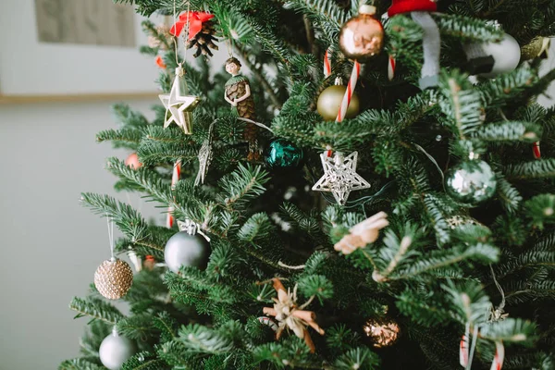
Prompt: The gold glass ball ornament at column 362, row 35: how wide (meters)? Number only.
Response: 0.066

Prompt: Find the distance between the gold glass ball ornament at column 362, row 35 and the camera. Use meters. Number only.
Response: 0.656

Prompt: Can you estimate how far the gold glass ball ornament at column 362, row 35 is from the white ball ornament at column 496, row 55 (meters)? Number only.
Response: 0.182

